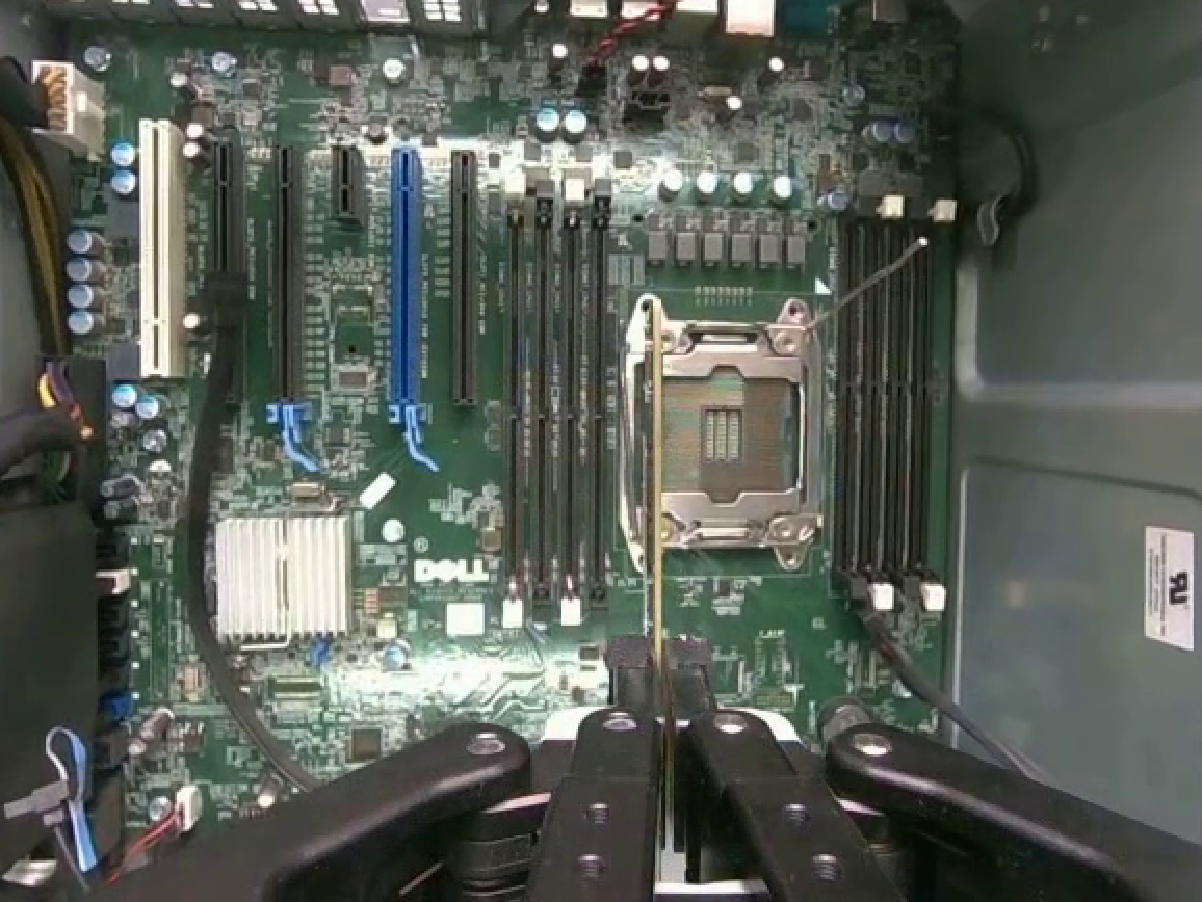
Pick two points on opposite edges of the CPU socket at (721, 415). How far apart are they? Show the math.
Actual span ~ 8.4 cm
Edge pixels: (719, 546), (723, 320)
Apparent span = sqrt((723 - 719)**2 + (546 - 320)**2) = 226 px
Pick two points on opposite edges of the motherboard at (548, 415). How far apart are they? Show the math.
Actual span ~ 30.3 cm
Edge pixels: (114, 424), (947, 408)
Apparent span = sqrt((947 - 114)**2 + (424 - 408)**2) = 833 px
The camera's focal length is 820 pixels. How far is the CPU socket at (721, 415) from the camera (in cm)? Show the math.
Depth = focal length * actual span / apparent span = 820 * 8.4 / 226 = 30.5 cm
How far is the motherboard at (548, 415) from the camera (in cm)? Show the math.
Depth = focal length * actual span / apparent span = 820 * 30.3 / 833 = 29.8 cm
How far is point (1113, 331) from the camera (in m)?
0.24
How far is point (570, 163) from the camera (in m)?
0.30
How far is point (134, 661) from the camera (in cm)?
29.0
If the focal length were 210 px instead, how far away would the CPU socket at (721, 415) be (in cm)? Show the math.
Depth = focal length * actual span / apparent span = 210 * 8.4 / 226 = 7.8 cm
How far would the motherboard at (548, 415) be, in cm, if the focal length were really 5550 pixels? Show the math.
Depth = focal length * actual span / apparent span = 5550 * 30.3 / 833 = 201.9 cm
